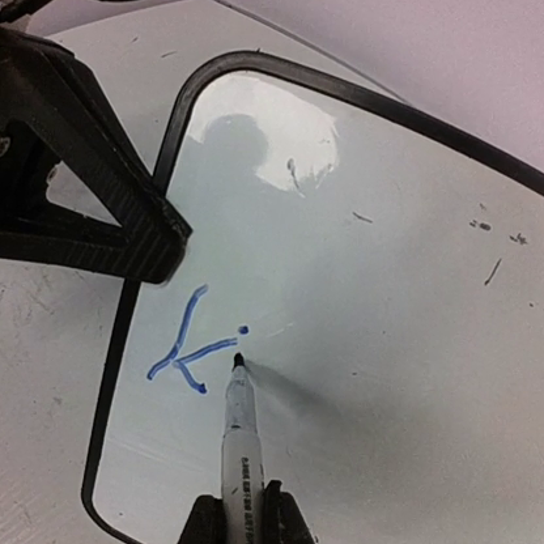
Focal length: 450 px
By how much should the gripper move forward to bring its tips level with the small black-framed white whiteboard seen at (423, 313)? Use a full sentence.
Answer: The along-axis distance from the fingertips to the small black-framed white whiteboard seen at (423, 313) works out to 4.2 cm.
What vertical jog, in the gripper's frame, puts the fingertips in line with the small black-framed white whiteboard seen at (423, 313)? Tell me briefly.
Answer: Shift 2.9 cm up.
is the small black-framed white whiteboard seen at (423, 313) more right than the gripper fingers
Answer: Yes
